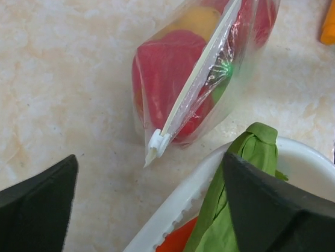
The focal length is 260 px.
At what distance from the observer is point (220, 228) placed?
19.4 cm

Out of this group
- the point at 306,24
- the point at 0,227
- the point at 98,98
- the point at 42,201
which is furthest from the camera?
the point at 306,24

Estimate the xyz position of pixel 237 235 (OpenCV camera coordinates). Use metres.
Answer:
(0.033, 0.051, 0.125)

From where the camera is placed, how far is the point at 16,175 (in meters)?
0.343

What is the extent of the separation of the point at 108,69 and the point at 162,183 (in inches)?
7.47

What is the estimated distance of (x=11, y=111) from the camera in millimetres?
364

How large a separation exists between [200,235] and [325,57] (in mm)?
384

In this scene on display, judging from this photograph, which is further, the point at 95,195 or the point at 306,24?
the point at 306,24

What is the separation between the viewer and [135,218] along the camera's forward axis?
347 millimetres

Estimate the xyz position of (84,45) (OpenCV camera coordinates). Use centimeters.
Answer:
(-13.0, -12.6, 40.0)

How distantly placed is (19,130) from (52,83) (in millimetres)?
84

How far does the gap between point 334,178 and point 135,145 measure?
0.775 feet

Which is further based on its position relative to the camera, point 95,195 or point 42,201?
point 95,195

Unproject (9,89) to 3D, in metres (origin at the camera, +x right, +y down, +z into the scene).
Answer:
(-0.235, -0.055, 0.372)

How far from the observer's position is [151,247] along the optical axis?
0.666 ft

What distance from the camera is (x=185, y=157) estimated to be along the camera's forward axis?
0.373m

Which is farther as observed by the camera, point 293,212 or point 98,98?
point 98,98

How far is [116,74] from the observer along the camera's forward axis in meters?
0.394

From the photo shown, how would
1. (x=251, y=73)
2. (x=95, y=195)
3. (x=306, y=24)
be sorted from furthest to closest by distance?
(x=306, y=24) → (x=251, y=73) → (x=95, y=195)

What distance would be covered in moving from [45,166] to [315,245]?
1.152ft

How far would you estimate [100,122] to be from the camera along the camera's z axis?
373mm

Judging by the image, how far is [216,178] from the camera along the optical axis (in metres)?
0.212

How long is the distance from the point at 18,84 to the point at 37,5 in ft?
0.459
